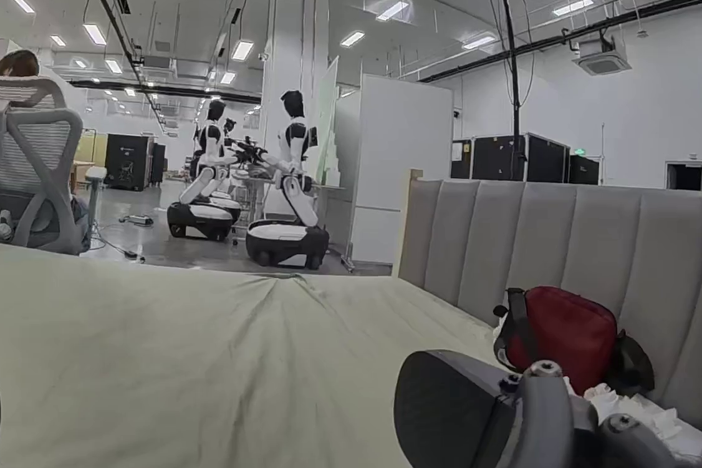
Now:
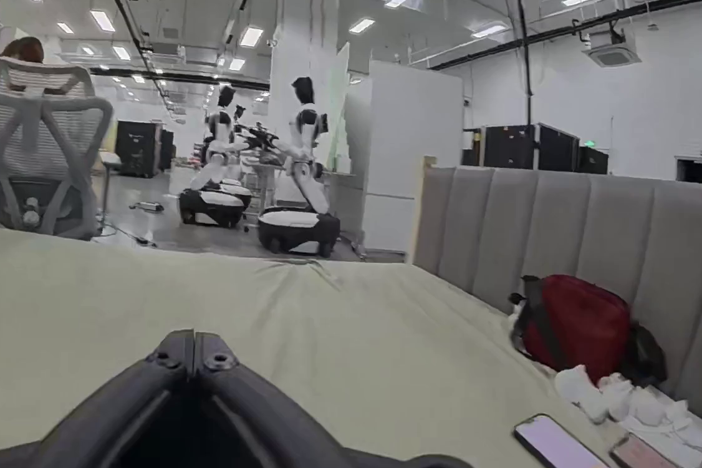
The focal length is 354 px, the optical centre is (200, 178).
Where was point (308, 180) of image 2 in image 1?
[297, 194]
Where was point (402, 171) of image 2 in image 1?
[391, 184]
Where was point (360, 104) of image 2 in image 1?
[349, 117]
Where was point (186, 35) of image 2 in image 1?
[178, 49]
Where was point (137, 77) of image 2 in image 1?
[129, 90]
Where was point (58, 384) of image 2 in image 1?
[30, 396]
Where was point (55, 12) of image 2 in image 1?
[48, 24]
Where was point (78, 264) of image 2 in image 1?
[56, 278]
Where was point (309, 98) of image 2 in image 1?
[298, 111]
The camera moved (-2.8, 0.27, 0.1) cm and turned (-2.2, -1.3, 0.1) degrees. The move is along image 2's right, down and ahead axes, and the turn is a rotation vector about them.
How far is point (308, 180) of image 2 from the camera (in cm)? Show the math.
Match in image 1: (297, 194)
Lens distortion: small
Without the rotation = (297, 194) rotated by (2.2, 1.3, -0.1) degrees = (306, 180)
Shift in x = 306 − 308 = -2 px, too small to triangulate
Estimated depth ≈ 299.7 cm
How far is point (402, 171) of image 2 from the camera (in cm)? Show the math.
Match in image 1: (391, 184)
Lens distortion: too large to triangulate
Estimated depth ≈ 285.0 cm
